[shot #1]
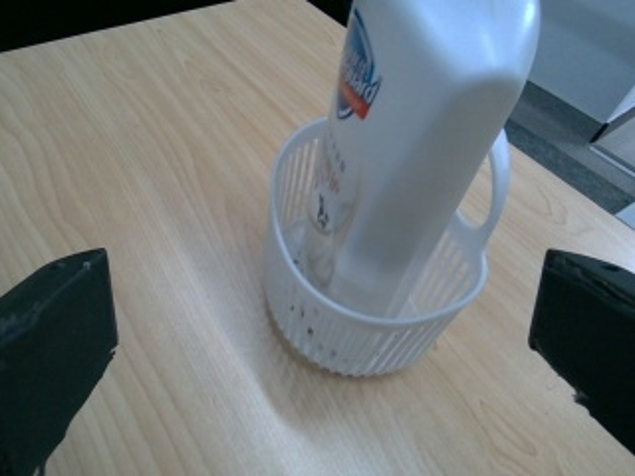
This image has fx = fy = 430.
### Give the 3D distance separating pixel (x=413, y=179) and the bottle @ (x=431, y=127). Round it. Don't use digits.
two centimetres

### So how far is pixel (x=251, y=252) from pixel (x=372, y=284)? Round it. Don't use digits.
thirteen centimetres

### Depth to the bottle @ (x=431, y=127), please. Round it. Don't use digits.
fourteen centimetres

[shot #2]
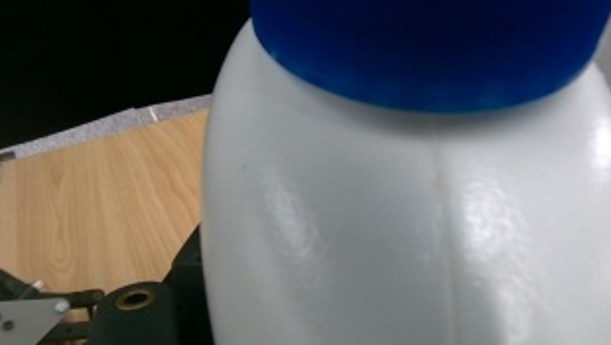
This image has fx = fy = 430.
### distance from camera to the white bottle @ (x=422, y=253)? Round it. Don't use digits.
five centimetres

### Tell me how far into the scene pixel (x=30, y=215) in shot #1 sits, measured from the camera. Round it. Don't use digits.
thirty centimetres

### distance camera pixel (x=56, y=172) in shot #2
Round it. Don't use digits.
forty-eight centimetres

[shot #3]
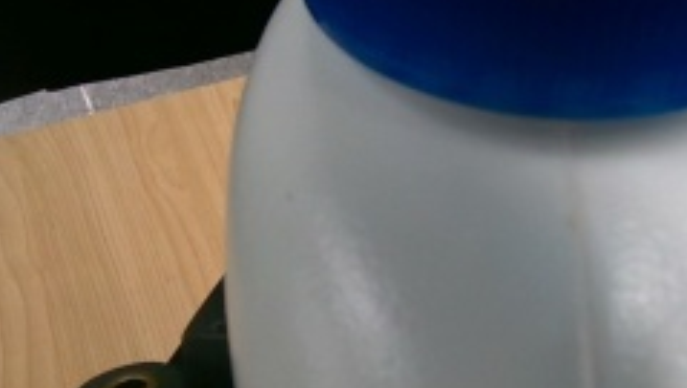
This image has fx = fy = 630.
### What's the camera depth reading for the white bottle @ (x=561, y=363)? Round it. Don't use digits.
five centimetres

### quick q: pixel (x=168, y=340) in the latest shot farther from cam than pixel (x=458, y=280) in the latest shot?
yep

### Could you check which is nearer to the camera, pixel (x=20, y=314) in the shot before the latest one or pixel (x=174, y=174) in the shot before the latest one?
pixel (x=20, y=314) in the shot before the latest one

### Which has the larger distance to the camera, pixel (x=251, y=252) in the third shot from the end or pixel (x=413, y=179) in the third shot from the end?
pixel (x=251, y=252) in the third shot from the end

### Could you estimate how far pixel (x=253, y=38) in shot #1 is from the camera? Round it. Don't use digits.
forty-nine centimetres

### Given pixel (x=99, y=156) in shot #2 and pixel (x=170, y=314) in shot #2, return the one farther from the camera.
pixel (x=99, y=156) in shot #2

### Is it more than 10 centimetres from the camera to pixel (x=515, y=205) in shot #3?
nope

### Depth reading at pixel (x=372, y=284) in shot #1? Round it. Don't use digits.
twenty centimetres

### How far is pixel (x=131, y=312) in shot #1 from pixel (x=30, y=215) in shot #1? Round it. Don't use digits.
twelve centimetres

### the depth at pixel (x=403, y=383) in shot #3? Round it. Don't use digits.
six centimetres

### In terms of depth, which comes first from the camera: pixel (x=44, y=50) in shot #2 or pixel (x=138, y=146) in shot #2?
pixel (x=138, y=146) in shot #2

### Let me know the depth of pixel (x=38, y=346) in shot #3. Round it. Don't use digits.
thirty-six centimetres

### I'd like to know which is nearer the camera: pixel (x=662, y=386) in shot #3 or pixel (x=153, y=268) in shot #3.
pixel (x=662, y=386) in shot #3

